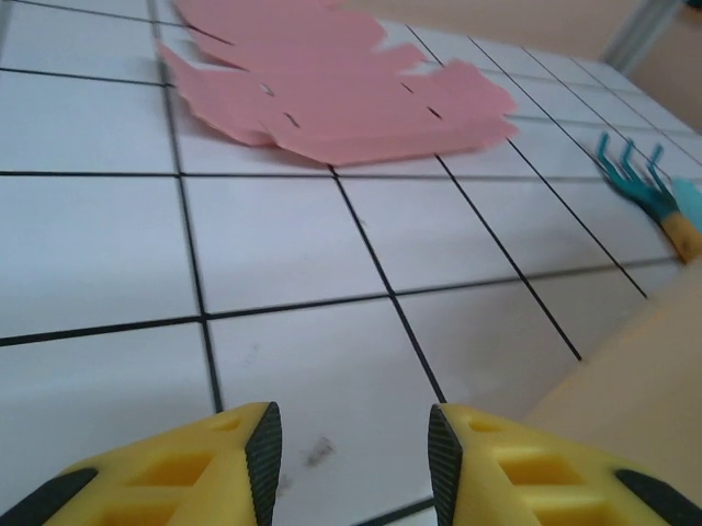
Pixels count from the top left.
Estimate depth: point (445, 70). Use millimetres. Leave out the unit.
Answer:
449
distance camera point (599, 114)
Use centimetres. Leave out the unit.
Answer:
53.5
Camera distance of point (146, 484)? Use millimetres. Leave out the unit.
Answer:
63
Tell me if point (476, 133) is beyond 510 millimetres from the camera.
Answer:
no
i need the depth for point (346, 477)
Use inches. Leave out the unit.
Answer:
6.6
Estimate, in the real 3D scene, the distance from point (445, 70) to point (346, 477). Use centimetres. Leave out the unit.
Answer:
41.3
